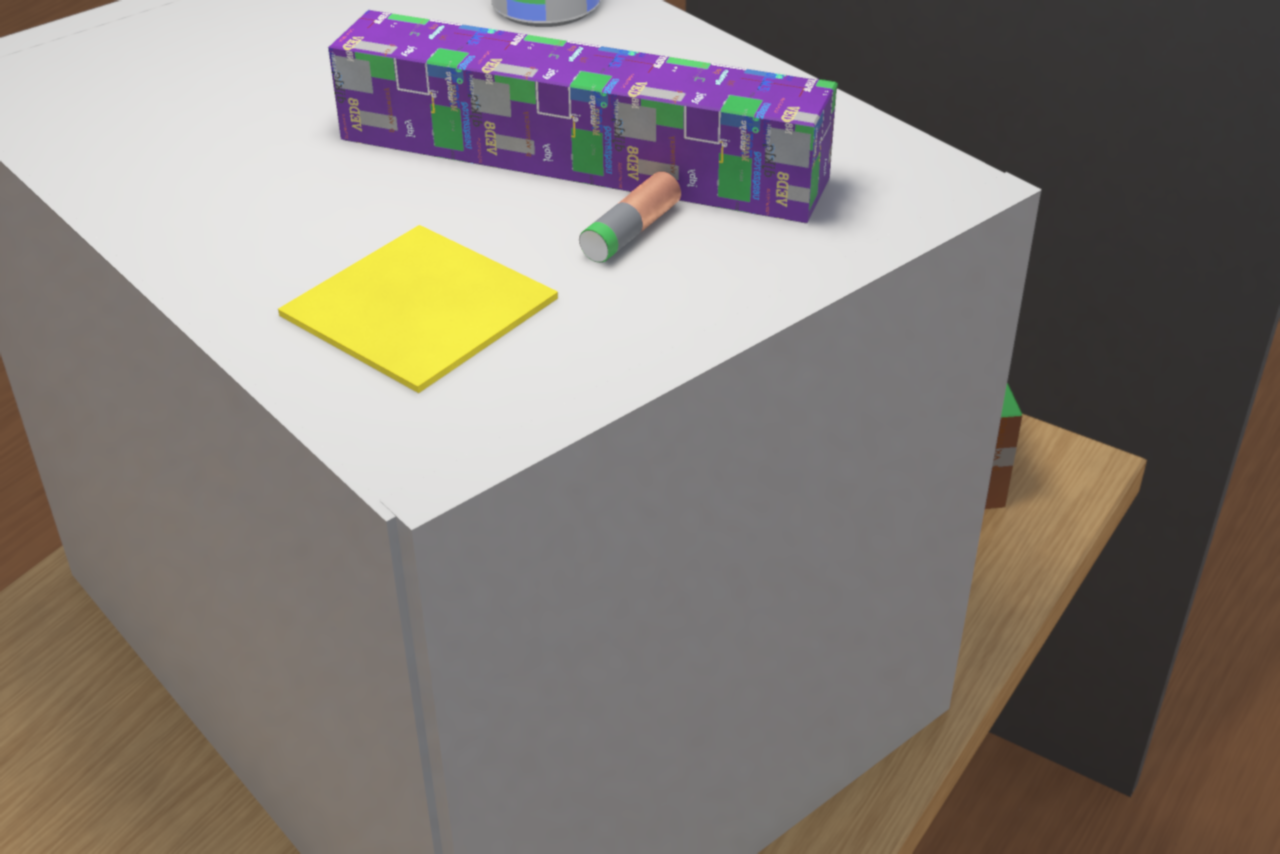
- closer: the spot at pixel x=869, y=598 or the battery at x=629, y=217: battery at x=629, y=217
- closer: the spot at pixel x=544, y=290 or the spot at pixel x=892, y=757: spot at pixel x=544, y=290
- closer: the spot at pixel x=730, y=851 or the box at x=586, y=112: box at x=586, y=112
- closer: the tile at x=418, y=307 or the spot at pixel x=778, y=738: tile at x=418, y=307
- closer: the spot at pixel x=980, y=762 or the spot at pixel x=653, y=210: spot at pixel x=653, y=210
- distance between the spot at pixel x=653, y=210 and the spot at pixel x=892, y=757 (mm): 348
